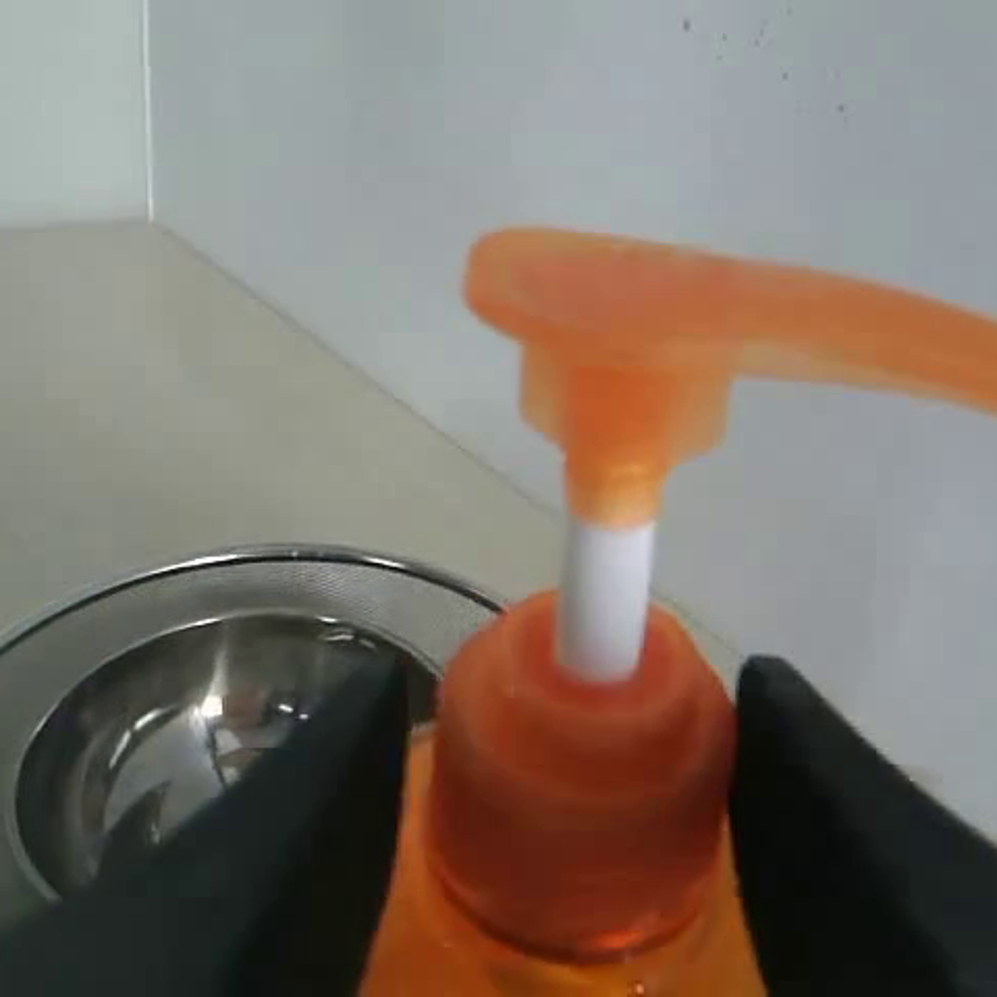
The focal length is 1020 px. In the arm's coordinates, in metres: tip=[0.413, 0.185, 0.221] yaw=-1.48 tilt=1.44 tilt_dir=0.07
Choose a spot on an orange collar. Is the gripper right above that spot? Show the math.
Orange collar: at (578, 790)
Going straight down, the gripper lands at: (570, 725)
Gap right in the image: about -0.001 m
Gap up in the image: about -0.018 m
Image right, in the arm's axes = (cos(yaw), sin(yaw)) = (cos(-1.48), sin(-1.48)) = (0.091, -0.996)
Image up, in the arm's axes = (-sin(yaw), cos(yaw)) = (0.996, 0.091)
Move = gap right * image right + gap up * image up = -0.001 * (0.091, -0.996) + (-0.018) * (0.996, 0.091) = (-0.018, -0.001) m
New position = tip + move = (0.413, 0.185) + (-0.018, -0.001) = (0.395, 0.184) m
Distance to move = sqrt((-0.018)^2 + (-0.001)^2) = 0.018 m
Lined up (within 0.02 m)? 0.018 < 0.02, so yes
